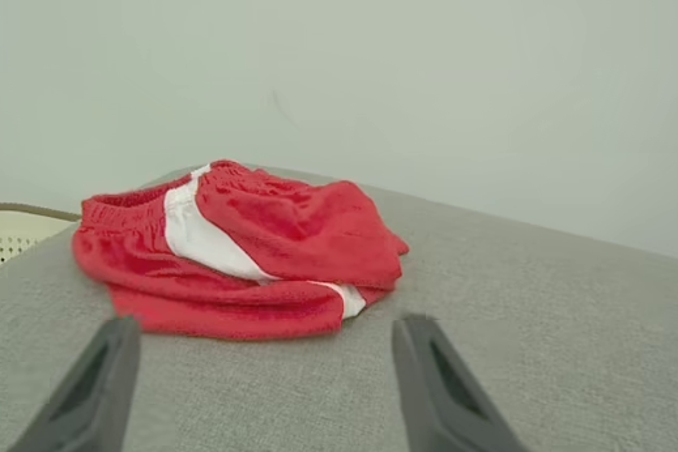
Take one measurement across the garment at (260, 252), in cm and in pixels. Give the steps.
Real span ≈ 18.7 cm
Endpoints: (75, 234), (400, 267)
Apparent span = √((400 - 75)² + (267 - 234)²) = 327 px
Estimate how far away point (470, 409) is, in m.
0.082
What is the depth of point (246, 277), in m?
0.330
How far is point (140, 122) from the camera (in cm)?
78.5
